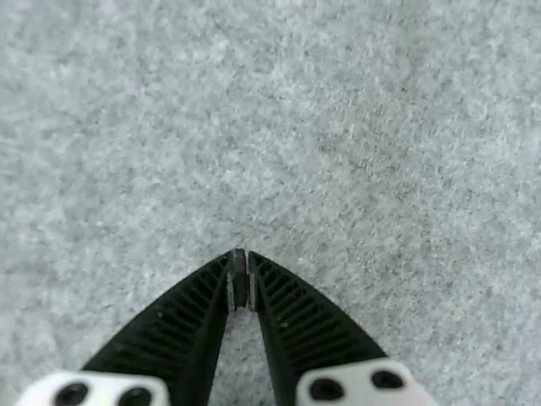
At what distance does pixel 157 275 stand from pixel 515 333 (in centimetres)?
15.2

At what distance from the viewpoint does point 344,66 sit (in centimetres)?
13.6

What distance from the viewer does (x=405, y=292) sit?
150mm

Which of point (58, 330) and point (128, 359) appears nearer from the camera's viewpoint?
point (128, 359)

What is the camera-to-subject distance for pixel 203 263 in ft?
0.43

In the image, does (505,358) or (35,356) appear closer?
(35,356)

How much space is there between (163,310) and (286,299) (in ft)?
0.10

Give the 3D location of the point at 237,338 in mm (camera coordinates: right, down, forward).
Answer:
(-8, 48, 132)

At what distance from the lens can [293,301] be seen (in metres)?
0.10

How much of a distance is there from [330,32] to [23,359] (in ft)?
0.47

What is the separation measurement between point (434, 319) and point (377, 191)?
58mm

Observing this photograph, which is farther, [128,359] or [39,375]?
[39,375]

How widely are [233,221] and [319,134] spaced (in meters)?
0.04

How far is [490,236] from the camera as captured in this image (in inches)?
6.24

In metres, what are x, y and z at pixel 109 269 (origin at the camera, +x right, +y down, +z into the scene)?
(-0.048, 0.023, 0.123)

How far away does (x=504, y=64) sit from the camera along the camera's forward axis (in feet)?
0.50

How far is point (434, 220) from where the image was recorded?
151 millimetres

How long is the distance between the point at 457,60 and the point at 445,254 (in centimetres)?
7.5

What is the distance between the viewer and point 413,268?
0.494 ft

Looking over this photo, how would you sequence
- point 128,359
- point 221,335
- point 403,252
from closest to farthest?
point 128,359 → point 221,335 → point 403,252

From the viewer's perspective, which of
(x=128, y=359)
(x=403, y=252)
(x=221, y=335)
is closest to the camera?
(x=128, y=359)

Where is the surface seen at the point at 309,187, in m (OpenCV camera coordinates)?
(0.017, -0.004, 0.136)

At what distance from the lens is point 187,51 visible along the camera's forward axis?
4.81 inches
